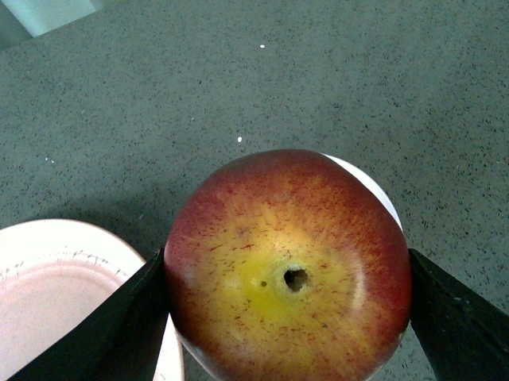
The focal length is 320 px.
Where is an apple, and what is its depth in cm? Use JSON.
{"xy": [287, 261], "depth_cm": 7.5}
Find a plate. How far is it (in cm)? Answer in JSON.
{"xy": [62, 266], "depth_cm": 24.5}
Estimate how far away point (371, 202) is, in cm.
8.3
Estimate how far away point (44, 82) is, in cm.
34.3
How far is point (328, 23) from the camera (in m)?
0.33
